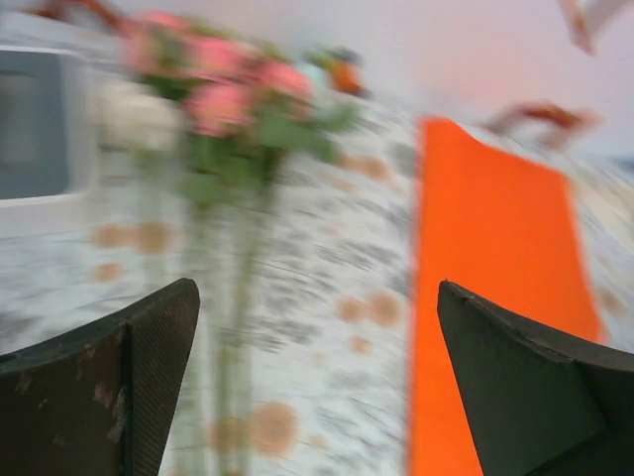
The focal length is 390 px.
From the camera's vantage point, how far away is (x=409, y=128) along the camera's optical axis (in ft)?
1.916

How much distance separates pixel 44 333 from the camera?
333 mm

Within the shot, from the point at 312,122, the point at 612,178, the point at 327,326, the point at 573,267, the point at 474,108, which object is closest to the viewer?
the point at 327,326

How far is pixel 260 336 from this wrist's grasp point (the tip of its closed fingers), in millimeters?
255

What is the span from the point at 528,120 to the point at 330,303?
477mm

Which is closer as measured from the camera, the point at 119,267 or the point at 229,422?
the point at 229,422

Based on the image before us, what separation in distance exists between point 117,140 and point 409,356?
0.403 m

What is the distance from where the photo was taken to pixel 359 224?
480 millimetres

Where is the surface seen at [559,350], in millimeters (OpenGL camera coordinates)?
(51, -23, -79)

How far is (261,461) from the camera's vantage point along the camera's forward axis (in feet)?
1.110

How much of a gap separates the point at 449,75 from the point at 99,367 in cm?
60.0

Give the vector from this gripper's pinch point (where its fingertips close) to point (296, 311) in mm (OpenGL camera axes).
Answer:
(-19, -58, -258)

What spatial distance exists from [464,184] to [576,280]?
20.8 cm

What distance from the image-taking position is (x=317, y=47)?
527 mm

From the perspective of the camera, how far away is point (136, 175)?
1.385 ft

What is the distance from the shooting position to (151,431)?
10.8 centimetres

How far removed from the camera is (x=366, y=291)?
0.442m

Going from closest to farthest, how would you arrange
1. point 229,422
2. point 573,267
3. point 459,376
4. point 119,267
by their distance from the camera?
point 459,376
point 229,422
point 119,267
point 573,267

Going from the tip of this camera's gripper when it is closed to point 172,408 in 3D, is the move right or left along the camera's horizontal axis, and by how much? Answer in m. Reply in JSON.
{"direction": "left", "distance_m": 0.047}

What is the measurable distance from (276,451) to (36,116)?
377 millimetres

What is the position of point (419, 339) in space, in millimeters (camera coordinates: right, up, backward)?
(118, -112, -431)

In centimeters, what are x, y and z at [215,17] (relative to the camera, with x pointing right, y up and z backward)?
(-12.5, 28.4, -49.3)

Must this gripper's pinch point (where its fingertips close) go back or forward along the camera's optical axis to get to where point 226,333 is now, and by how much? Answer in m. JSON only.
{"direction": "forward", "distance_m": 0.227}

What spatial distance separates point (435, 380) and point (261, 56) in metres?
0.400

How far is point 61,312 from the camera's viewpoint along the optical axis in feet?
1.127

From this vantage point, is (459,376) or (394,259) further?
(394,259)

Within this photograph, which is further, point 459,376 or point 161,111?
point 161,111
